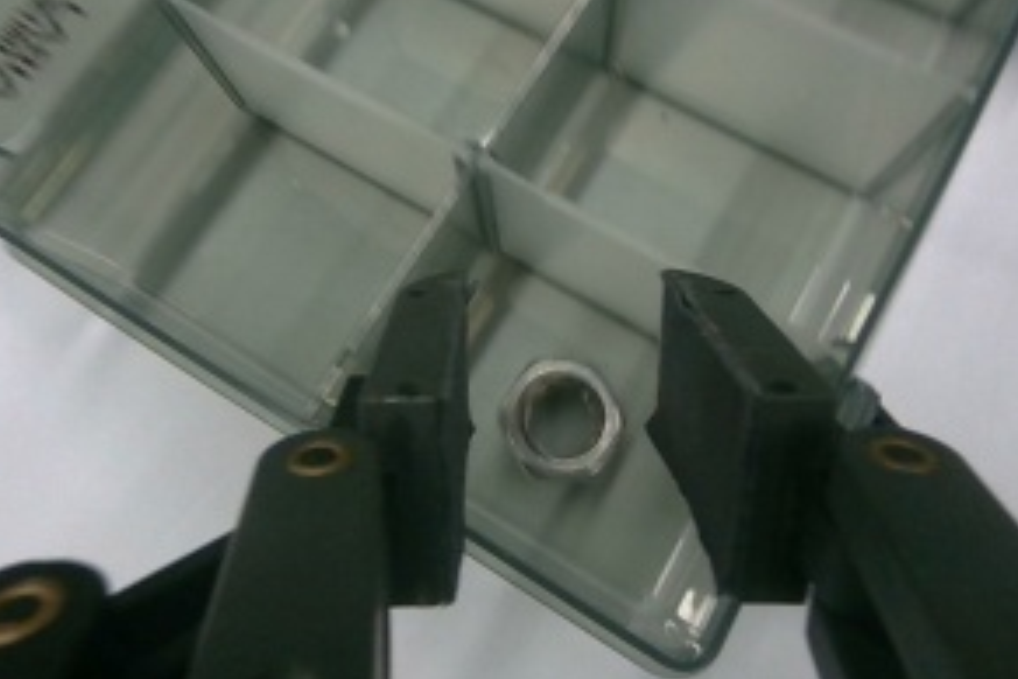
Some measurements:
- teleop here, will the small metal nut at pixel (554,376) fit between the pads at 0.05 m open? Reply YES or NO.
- YES.
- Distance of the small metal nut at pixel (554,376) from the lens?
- Approx. 144 mm.
